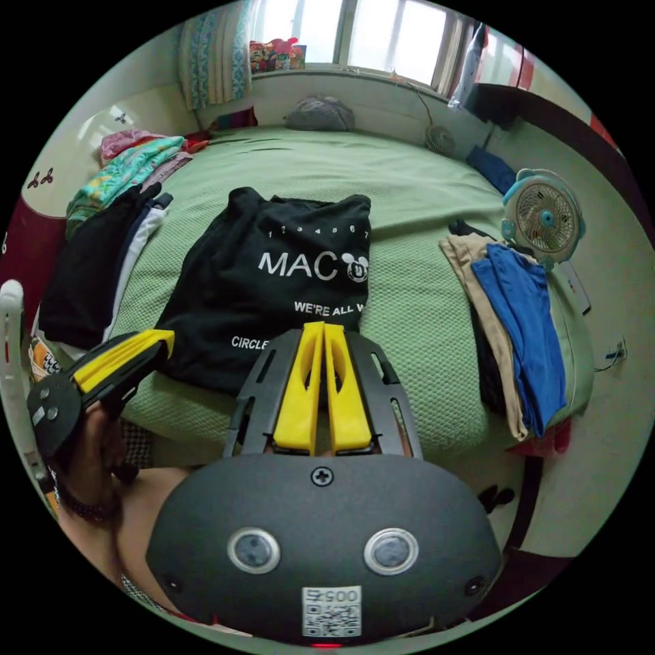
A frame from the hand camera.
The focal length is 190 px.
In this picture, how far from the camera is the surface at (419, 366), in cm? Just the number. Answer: 22.2
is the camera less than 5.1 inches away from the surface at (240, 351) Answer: nope
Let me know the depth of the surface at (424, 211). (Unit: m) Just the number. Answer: 0.359
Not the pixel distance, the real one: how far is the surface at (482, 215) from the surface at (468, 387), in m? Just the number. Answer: 0.518
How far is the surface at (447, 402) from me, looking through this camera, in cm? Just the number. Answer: 20.7
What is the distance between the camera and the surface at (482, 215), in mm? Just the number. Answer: 383
